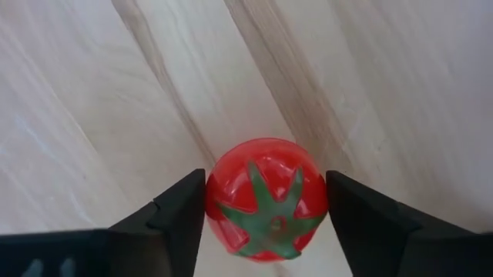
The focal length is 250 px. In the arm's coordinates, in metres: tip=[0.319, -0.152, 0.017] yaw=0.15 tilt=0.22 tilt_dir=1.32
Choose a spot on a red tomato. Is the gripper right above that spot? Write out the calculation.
Red tomato: pixel (266, 200)
Where the gripper would land: (271, 184)
Error right in the image ≈ -0.005 m
Error up in the image ≈ -0.001 m
Image right, in the arm's axes = (cos(yaw), sin(yaw)) = (cos(0.15), sin(0.15)) = (0.989, 0.149)
Image up, in the arm's axes = (-sin(yaw), cos(yaw)) = (-0.149, 0.989)
Move = error right × image right + error up × image up = -0.005 × (0.989, 0.149) + (-0.001) × (-0.149, 0.989) = (-0.005, -0.002) m
New position = tip + move = (0.319, -0.152) + (-0.005, -0.002) = (0.314, -0.154) m
Length of the move = √((-0.005)² + (-0.002)²) = 0.005 m
Lined up (within 0.02 m)? 0.005 < 0.02, so yes
